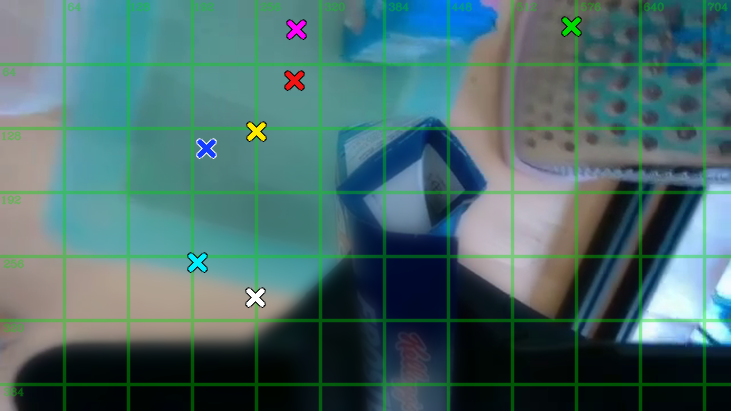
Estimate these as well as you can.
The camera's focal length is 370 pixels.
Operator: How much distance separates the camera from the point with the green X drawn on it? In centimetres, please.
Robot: I'd estimate 23.3 centimeters.
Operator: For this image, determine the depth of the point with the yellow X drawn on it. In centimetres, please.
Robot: It's roughly 25.8 centimeters from the lens.
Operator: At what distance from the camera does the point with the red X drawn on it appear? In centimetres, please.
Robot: Estimated at 25.6 centimeters.
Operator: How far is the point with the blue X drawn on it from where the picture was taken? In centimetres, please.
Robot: Approximately 25.3 centimeters.
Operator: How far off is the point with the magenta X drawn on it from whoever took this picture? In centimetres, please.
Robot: I'd estimate 24.9 centimeters.
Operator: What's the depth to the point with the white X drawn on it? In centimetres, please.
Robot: It's 28.3 centimeters away.
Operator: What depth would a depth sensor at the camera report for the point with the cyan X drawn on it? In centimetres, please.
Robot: About 26.8 centimeters.
